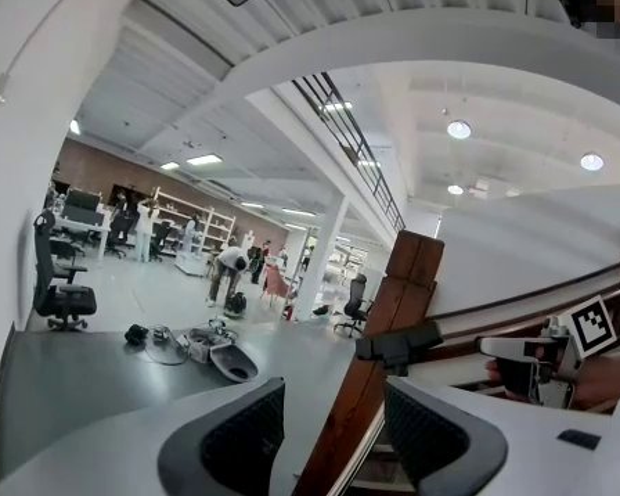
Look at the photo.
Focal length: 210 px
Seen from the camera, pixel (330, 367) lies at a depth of 2.21 meters.
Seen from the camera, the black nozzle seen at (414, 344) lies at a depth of 0.49 meters.
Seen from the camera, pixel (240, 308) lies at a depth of 3.42 meters.
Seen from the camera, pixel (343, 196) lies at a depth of 3.58 meters.
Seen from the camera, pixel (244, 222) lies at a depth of 5.80 meters.
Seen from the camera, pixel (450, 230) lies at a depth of 1.82 meters.
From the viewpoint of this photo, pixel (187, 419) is 0.06 meters away.
